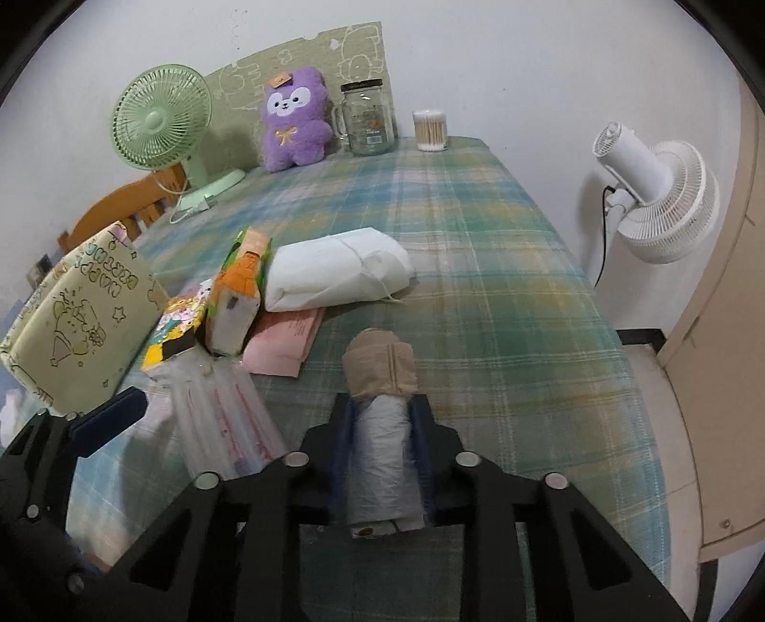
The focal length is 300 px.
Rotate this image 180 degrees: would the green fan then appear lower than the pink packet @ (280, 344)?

Yes.

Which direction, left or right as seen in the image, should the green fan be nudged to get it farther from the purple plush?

Left.

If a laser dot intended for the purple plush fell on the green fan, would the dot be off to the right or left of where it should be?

Left.

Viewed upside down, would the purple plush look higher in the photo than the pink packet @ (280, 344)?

No.

